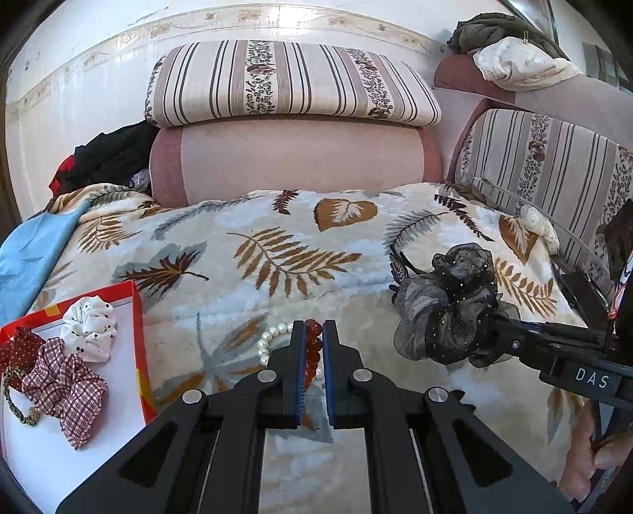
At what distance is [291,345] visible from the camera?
0.10 metres

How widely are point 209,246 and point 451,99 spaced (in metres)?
0.88

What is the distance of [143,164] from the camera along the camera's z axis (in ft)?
1.56

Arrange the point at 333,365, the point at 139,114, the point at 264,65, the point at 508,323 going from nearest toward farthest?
the point at 333,365, the point at 508,323, the point at 264,65, the point at 139,114

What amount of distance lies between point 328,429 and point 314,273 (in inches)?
7.01

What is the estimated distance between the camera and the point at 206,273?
278 millimetres

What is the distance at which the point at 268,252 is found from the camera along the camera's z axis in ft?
1.05

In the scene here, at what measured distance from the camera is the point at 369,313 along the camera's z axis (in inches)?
9.63

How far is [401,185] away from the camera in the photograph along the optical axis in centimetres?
60.1

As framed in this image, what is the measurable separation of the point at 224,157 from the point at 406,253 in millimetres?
417

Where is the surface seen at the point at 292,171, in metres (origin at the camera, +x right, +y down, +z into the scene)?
(-0.050, -0.210, 0.520)

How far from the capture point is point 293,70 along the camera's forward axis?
1.364 ft

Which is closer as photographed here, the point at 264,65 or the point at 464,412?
the point at 464,412

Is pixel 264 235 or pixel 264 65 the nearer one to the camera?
pixel 264 235

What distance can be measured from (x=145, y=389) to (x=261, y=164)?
0.48m

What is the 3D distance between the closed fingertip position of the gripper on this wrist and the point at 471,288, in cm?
10.9

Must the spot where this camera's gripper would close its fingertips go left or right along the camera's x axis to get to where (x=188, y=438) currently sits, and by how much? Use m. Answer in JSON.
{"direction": "left", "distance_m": 0.035}

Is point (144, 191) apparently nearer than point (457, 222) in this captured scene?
No

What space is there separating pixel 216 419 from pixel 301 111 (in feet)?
1.77

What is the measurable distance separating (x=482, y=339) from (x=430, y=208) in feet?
1.39

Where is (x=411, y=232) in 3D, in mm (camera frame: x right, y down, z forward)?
(164, -55, 389)

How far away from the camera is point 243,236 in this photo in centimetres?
34.9

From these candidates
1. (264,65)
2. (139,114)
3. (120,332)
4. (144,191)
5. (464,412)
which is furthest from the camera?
(139,114)

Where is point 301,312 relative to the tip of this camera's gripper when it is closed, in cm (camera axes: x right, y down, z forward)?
(-1.3, 1.4, 11.0)

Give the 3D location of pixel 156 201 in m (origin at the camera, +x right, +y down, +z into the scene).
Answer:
(-0.381, -0.152, 0.480)

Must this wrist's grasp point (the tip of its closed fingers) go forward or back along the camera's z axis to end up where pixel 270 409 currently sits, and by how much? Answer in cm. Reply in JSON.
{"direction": "back", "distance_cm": 6.2}

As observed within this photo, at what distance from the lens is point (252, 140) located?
0.47m
